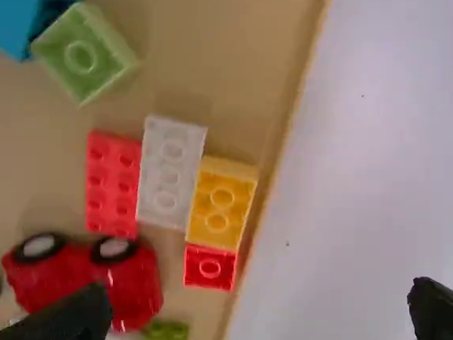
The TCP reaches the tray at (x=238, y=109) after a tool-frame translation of 1.2 cm left, 3.6 cm up and 9.3 cm forward.
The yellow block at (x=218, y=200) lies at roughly 16.0 cm from the camera.
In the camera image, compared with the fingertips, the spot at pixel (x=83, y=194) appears higher.
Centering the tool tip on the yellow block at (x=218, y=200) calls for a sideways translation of 2.2 cm left.
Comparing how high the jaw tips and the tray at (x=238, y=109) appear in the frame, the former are lower.
